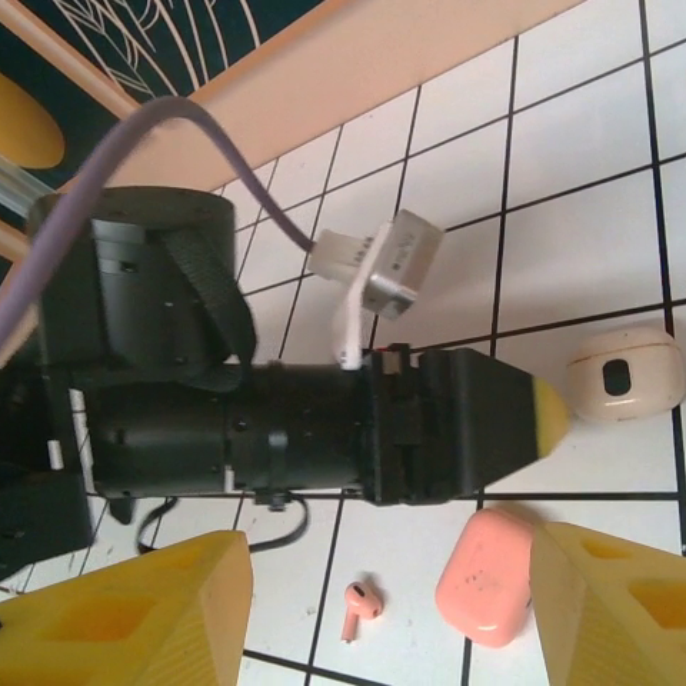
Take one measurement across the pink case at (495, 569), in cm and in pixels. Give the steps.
True size ~ 5.8 cm
Edge pixels: (466, 635), (518, 520)
Apparent size = sqrt((518 - 466)**2 + (635 - 520)**2) = 126 px
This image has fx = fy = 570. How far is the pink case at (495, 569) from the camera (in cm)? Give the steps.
Distance from the camera = focal length * true size / apparent size = 570 * 5.8 / 126 = 26.2 cm
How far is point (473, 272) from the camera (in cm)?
38.8
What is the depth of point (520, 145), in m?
0.42
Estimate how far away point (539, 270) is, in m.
0.35
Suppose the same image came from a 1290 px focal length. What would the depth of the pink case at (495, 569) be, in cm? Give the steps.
Distance from the camera = focal length * true size / apparent size = 1290 * 5.8 / 126 = 59.4 cm
